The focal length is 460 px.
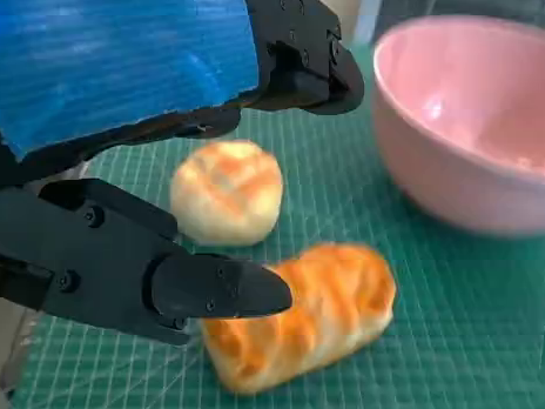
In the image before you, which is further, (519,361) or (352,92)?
(519,361)

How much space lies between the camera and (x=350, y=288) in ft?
0.81

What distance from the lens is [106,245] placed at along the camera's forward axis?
88 millimetres

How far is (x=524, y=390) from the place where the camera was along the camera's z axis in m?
0.26

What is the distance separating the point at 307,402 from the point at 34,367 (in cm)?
14.7

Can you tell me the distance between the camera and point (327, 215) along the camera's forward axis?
337 mm

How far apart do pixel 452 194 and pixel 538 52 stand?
17.8 centimetres

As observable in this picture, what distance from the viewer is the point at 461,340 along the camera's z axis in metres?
0.28

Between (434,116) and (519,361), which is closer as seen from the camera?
(519,361)

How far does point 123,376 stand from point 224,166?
0.14m

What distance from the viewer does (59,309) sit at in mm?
80

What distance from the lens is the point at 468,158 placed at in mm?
251

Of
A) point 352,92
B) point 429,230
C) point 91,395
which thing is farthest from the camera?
point 429,230

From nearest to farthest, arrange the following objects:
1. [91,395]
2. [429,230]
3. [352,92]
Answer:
[352,92], [91,395], [429,230]

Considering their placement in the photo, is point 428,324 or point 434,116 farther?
point 434,116

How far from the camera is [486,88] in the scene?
0.39 meters

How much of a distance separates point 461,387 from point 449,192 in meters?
0.11

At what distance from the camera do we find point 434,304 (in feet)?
0.96

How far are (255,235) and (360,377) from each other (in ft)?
0.35

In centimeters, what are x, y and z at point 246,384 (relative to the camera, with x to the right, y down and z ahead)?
(-1.3, 8.9, 22.2)

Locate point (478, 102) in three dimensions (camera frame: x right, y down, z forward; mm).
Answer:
(174, -85, 391)

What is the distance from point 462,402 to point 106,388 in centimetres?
19.3

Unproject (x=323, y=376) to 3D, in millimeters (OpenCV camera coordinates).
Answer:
(28, 96, 252)
